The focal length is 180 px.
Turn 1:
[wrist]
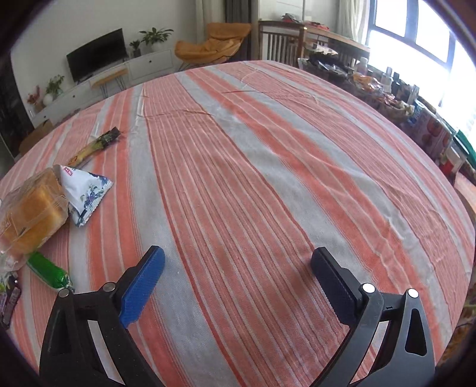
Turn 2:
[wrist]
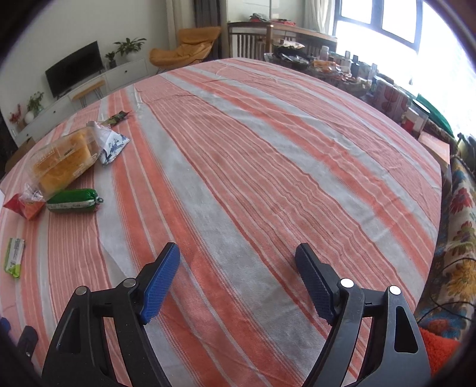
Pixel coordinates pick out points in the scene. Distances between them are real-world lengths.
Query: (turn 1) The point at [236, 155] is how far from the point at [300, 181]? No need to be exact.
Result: 65 mm
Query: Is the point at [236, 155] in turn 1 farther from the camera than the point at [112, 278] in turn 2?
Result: Yes
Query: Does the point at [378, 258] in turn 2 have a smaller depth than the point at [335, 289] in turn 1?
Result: No
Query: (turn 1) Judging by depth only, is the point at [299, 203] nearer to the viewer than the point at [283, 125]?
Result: Yes
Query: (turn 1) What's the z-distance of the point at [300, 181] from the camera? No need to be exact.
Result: 153 mm
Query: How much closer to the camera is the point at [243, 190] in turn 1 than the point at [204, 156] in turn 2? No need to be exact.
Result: 34 mm
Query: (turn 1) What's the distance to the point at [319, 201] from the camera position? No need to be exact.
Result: 140 mm
